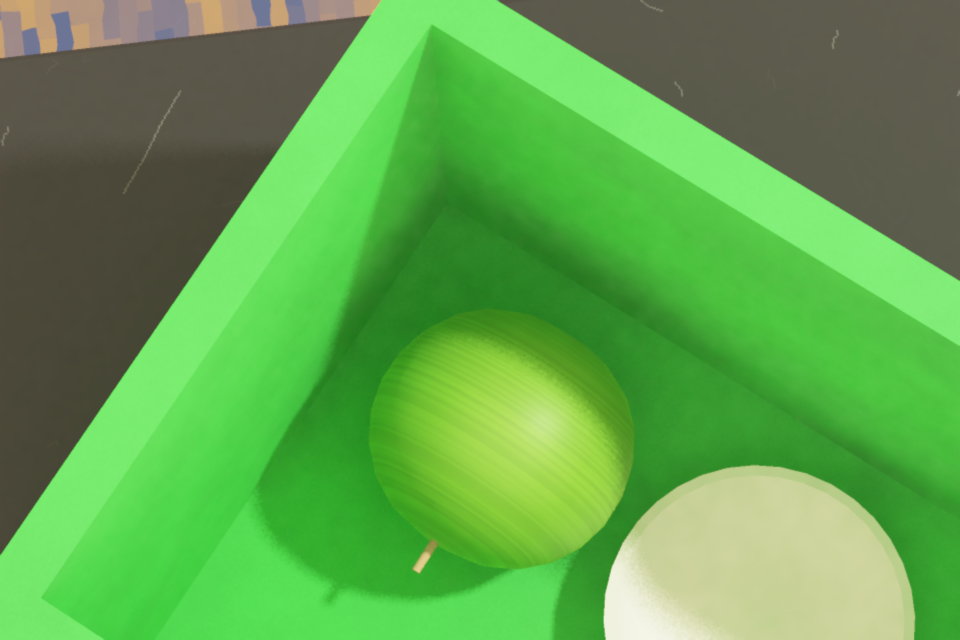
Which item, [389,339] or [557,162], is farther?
[389,339]

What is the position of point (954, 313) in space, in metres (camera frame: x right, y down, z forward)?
(0.116, -0.002, 0.702)

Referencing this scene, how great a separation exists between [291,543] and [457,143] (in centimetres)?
13.6

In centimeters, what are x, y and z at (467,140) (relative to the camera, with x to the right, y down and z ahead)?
(-0.3, -5.0, 80.1)

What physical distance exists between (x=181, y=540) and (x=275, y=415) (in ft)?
0.156

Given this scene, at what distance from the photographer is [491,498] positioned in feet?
2.599

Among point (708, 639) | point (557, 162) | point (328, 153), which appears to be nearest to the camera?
point (328, 153)

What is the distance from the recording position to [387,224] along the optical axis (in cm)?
81.6

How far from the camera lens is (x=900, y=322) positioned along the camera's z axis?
0.712m

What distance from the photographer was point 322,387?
0.868 metres

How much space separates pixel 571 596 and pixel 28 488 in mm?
167

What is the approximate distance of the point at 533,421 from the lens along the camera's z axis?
0.790 metres

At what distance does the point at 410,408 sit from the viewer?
0.800m

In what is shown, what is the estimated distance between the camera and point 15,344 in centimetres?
87.7

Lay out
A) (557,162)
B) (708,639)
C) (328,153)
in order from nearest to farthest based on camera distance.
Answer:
(328,153), (557,162), (708,639)

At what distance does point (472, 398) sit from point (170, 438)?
0.106 meters

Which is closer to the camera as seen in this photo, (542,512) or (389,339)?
(542,512)

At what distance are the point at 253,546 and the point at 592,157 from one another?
0.615ft

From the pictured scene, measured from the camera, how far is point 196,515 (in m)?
0.804

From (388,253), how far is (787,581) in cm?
15.3

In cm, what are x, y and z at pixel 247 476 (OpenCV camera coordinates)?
(-6.8, 4.6, 84.0)

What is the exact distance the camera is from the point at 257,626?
0.854 m

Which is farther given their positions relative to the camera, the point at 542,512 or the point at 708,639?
the point at 708,639
